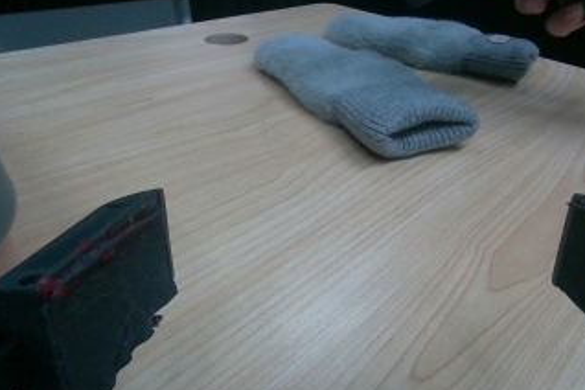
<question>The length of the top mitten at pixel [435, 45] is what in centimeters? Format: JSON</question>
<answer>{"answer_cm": 21.0}</answer>
